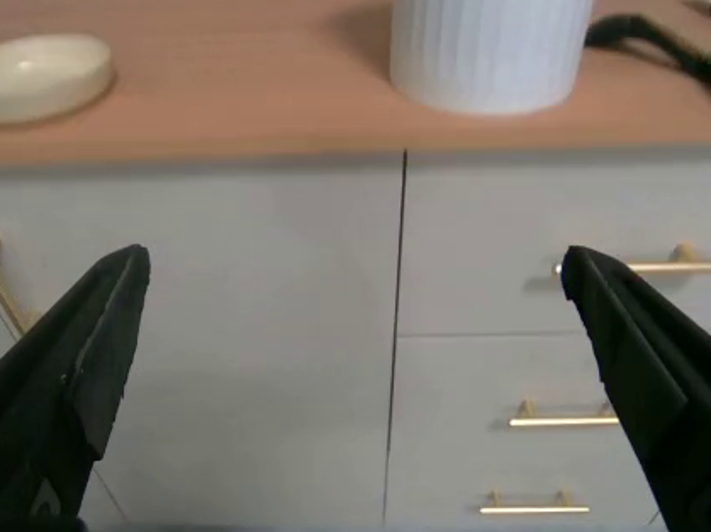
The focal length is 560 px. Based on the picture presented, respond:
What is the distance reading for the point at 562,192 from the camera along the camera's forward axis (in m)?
0.421

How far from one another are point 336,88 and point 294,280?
0.162 meters

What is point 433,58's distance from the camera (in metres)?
0.366

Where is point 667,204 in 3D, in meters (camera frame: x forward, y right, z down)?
(0.433, 0.235, -0.047)

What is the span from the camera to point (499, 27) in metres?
0.342

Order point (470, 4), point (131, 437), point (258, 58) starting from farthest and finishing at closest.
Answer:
1. point (131, 437)
2. point (258, 58)
3. point (470, 4)

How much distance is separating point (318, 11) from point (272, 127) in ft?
0.893

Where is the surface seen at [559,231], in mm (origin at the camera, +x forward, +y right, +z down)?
(448, 160, -27)

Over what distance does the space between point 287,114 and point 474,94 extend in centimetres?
12.5

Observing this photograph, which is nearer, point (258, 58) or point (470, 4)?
point (470, 4)

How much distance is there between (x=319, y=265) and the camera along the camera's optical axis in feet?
1.516

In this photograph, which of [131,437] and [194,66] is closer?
[194,66]

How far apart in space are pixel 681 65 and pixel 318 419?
1.554 ft

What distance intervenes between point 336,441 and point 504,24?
48.7cm

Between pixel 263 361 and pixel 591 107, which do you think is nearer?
pixel 591 107

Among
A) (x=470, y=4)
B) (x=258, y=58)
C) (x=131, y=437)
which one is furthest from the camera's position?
(x=131, y=437)

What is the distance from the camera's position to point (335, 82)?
1.386 ft

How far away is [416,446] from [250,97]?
44.8 cm

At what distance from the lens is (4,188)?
0.397m

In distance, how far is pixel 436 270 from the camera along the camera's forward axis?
1.545 ft

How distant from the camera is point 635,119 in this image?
1.253 ft

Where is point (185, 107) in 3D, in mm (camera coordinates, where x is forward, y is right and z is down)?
(395, -124, -115)

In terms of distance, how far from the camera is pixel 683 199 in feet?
1.410
